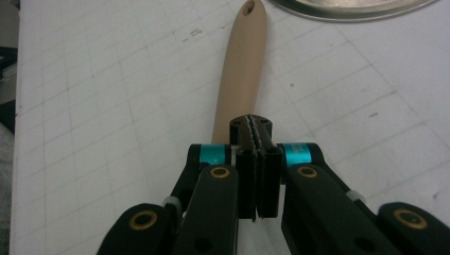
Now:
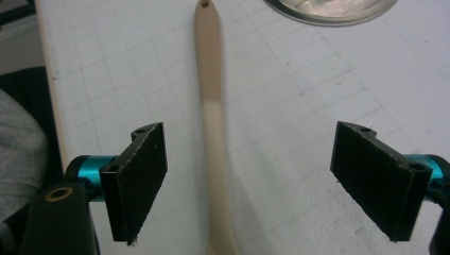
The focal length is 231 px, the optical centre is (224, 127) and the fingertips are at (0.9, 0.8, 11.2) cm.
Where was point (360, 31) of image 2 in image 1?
[410, 24]
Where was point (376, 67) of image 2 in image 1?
[443, 83]
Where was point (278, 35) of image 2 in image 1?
[279, 42]
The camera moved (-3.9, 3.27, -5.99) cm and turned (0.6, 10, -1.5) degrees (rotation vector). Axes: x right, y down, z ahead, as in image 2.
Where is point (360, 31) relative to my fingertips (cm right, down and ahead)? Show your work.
Match in image 1: (410, 24)
Lens distortion: small, but the parallax is too slight for a reliable depth
Depth by eye ~ 20.7 cm
Right of the camera = (x - centre x) * depth / focal length = (360 - 224) * 20.7 / 231 = 12.2 cm
Down from the camera = (y - centre y) * depth / focal length = (31 - 127) * 20.7 / 231 = -8.6 cm
From the fingertips = (right, down, depth) - fingertips = (12.2, -8.6, 20.7) - (0.9, 0.8, 11.2) = (11.3, -9.4, 9.5) cm
Is that point where the fingertips would close? no
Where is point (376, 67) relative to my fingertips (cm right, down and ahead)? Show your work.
Match in image 1: (443, 83)
Lens distortion: small
Without the rotation = (443, 83) rotated by (-0.6, -10, 1.5) degrees = (377, 96)
Disparity in y = 96 - 67 = 29 px
Pixels from centre = 96 - 127 = -31 px
Depth = (focal length * move down - pixels from centre * move ahead) / disparity = (231 * 3.27 - (-31) * (-5.99)) / 29 = (755.37 - 185.69) / 29 = 569.68 / 29 = 19.6 cm
Right of the camera ~ 13.0 cm
Down from the camera ~ -5.2 cm
From the fingertips = (right, down, depth) - fingertips = (13.0, -5.2, 19.6) - (0.9, 0.8, 11.2) = (12.1, -6.0, 8.4) cm
Is that point where the fingertips would close? no
